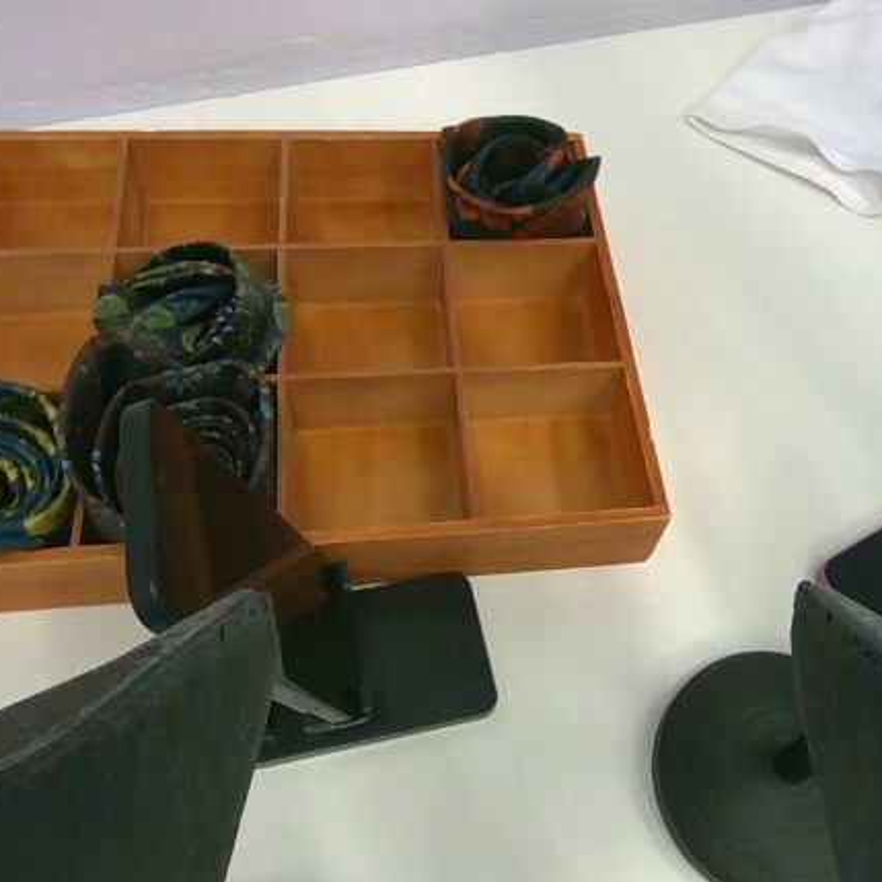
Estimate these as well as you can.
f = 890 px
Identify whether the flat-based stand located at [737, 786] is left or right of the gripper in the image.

right

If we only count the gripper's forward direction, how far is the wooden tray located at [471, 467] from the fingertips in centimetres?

19.3

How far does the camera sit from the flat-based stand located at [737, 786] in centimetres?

38.2

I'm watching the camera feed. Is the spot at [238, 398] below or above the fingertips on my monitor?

above

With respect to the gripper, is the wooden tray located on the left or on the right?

left

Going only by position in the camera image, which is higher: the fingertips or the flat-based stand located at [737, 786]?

the fingertips

